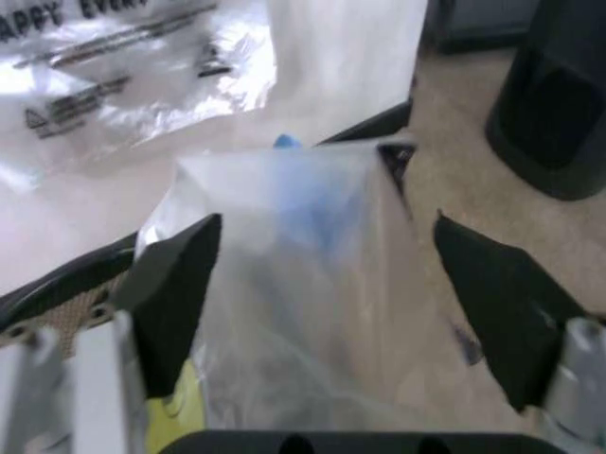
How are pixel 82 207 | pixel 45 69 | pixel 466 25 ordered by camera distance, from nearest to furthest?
pixel 45 69 → pixel 82 207 → pixel 466 25

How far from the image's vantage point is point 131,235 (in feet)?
1.608

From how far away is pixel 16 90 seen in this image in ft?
0.988

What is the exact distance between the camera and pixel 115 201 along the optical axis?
0.449 meters

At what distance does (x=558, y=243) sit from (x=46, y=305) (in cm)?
82.9

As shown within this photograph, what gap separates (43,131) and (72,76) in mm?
58

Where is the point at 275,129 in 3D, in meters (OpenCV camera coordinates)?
(-0.045, -0.126, 0.521)

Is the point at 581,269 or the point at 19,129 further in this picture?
the point at 581,269

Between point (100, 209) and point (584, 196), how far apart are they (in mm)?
796

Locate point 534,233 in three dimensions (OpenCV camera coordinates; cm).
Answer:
(39.2, 0.7, 51.2)

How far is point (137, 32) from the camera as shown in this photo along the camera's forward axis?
1.039 feet

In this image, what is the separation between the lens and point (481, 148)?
24.53 inches

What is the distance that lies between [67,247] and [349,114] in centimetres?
50.0

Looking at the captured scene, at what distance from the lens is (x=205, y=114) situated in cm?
38.5

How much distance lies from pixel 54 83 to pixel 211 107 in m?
0.158

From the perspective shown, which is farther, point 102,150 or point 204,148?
point 204,148

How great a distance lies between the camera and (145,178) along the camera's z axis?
1.475 ft

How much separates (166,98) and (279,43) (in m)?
0.177

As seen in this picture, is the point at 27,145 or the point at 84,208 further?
the point at 84,208

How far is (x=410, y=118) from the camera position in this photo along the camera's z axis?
683mm

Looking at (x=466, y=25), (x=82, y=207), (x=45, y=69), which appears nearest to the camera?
(x=45, y=69)

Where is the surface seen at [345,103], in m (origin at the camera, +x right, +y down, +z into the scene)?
(0.081, -0.174, 0.571)

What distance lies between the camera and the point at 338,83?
1.771 ft
